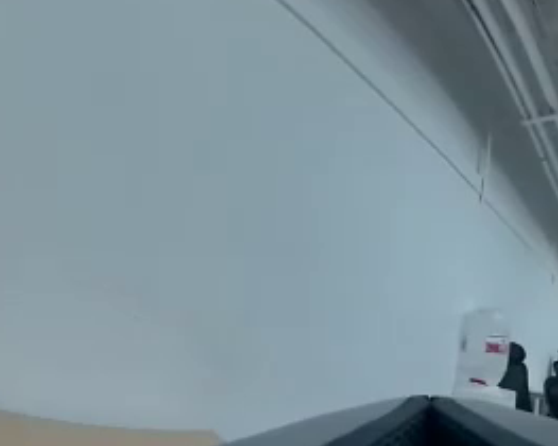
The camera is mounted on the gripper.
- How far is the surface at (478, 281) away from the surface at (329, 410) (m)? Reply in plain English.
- My estimate is 1.32m.
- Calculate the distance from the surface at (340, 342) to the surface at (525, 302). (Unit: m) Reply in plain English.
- Around 2.22m.
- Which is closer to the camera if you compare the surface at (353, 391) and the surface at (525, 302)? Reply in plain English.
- The surface at (353, 391) is the nearer one.
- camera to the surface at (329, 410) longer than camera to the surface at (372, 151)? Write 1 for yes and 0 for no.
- 0
